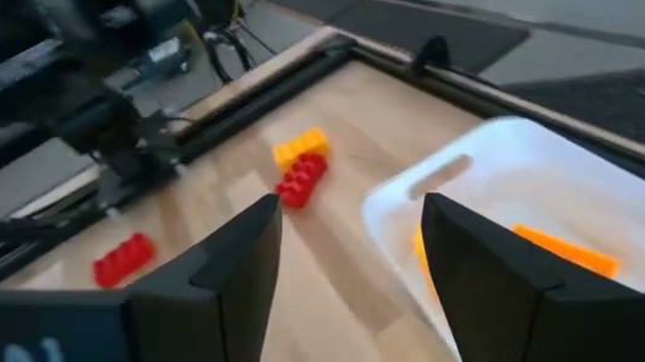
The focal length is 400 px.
the red block at pixel (294,188) how wide
Reply in plain English.
The red block at pixel (294,188): about 3.3 centimetres.
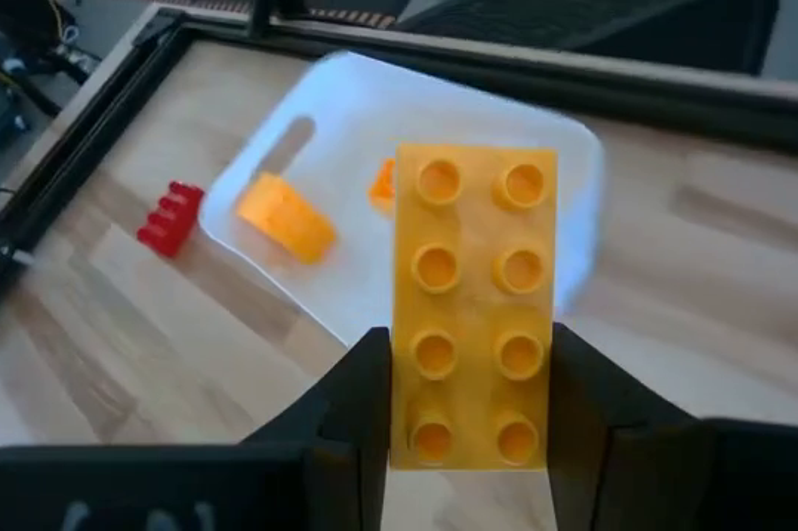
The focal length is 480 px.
the glossy studded orange block at pixel (475,191) how wide
Reply in plain English.
The glossy studded orange block at pixel (475,191): about 3.0 centimetres.
